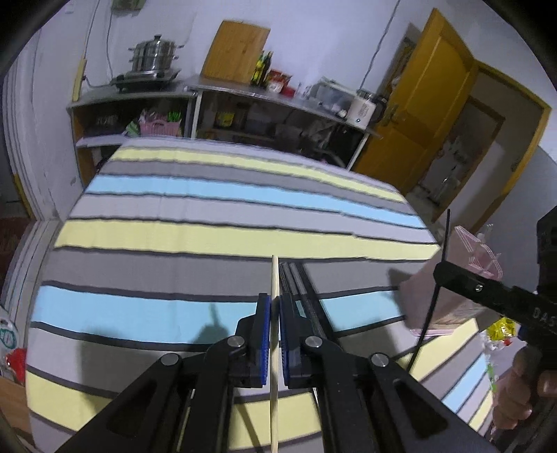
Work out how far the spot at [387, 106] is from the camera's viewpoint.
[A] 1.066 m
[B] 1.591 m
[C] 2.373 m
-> A
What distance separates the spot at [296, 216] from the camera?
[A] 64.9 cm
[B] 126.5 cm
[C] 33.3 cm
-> C
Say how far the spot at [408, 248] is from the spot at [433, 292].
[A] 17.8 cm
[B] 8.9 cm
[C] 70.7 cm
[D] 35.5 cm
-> A
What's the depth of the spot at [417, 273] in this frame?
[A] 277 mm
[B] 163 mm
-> A
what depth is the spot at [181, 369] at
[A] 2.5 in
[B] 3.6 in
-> A
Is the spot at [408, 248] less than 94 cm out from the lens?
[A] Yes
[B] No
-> A
